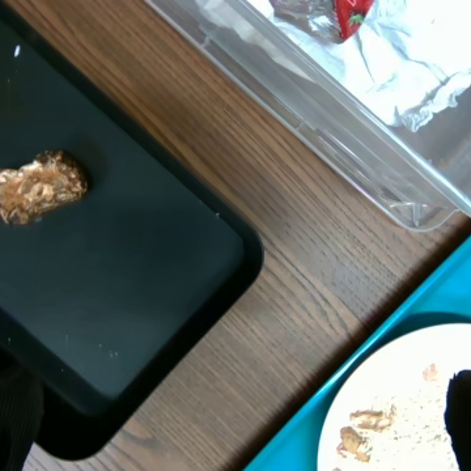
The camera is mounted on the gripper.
Q: The black tray located at (x=83, y=295), left or right of the fingertips, and how much, in metres?
A: Left by 0.114 m
Q: Depth reading at the brown food scrap located at (x=30, y=190), in metres?
A: 0.272 m
Q: How far do I need to slide sideways to line up with the brown food scrap located at (x=30, y=190), in metres?
A: Left by 0.139 m
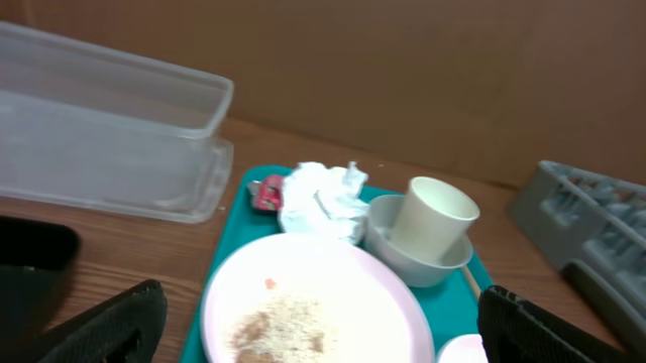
Q: The teal tray located at (x=447, y=300), left or right of the fingertips, and how much, in metres?
A: Right by 0.132 m
Q: Depth reading at the teal tray located at (x=447, y=300), in metres?
A: 0.350 m
Q: How far do I need to slide sideways to line up with the white cup located at (x=440, y=212), in metres?
A: Right by 0.113 m
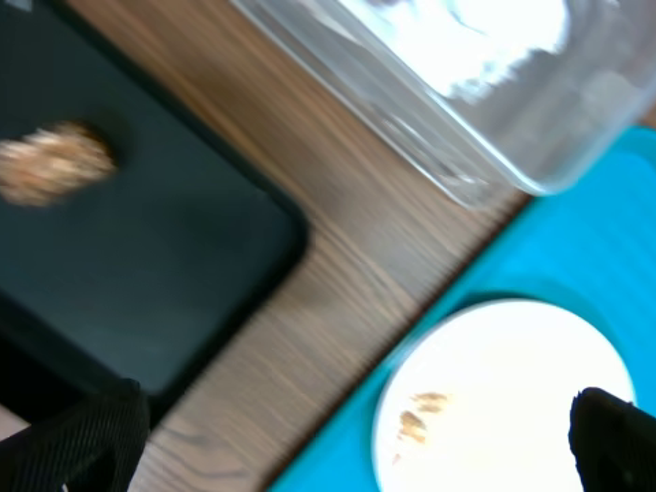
Q: The black tray located at (x=88, y=291), left or right of the fingertips, and how much, in metres?
A: Left by 0.168 m
Q: Depth reading at the black tray located at (x=88, y=291), in metres?
A: 0.273 m
Q: How far do I need to slide sideways to line up with the plate located at (x=491, y=376), in metres?
A: Right by 0.092 m
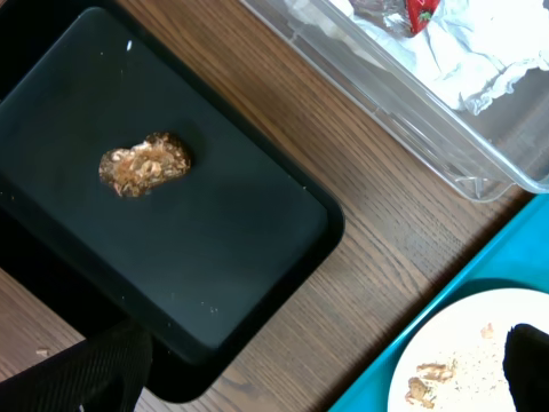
Q: The black tray located at (x=189, y=258), left or right of the fingertips, and how much, in metres?
A: Left by 0.112 m
Q: Depth reading at the black tray located at (x=189, y=258), in metres?
A: 0.297 m
Q: How far do I need to slide sideways to line up with the brown food scrap located at (x=138, y=167), in metres?
A: Left by 0.140 m
